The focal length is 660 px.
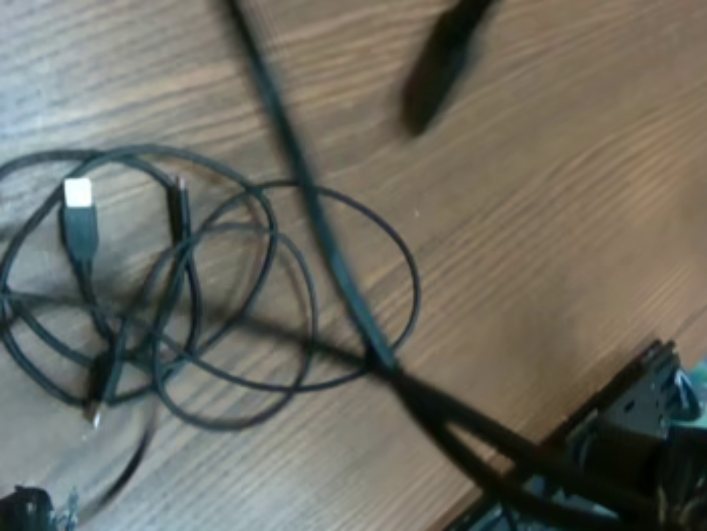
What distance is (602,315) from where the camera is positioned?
0.581 metres

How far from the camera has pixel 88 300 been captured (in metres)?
0.356

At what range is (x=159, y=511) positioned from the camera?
0.378 metres

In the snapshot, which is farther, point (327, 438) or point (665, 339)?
point (665, 339)

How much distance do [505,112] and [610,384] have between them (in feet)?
0.865

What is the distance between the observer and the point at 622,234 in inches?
23.39

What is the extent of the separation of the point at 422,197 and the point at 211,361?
0.189 metres

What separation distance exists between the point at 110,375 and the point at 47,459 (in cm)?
5.3

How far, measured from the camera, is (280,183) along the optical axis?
1.361 feet

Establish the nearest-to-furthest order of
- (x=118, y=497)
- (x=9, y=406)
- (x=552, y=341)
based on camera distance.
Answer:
(x=9, y=406) < (x=118, y=497) < (x=552, y=341)

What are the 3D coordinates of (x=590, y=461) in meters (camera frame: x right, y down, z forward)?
(0.188, 0.155, 0.509)

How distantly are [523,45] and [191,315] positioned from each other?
13.21 inches

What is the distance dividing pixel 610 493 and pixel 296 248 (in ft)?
0.939

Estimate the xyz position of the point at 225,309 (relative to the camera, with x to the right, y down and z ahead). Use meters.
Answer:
(-0.076, 0.026, 0.397)

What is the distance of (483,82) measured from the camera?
0.503 metres

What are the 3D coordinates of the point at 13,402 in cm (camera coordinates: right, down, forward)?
(-17.4, 7.0, 33.8)

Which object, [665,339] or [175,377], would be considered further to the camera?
[665,339]

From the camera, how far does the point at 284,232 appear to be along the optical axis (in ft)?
1.371

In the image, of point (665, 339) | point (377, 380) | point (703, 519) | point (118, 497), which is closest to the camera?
point (703, 519)

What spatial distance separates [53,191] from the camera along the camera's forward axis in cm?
34.8

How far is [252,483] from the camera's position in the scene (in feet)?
1.338

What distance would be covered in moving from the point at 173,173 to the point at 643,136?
44.0 cm
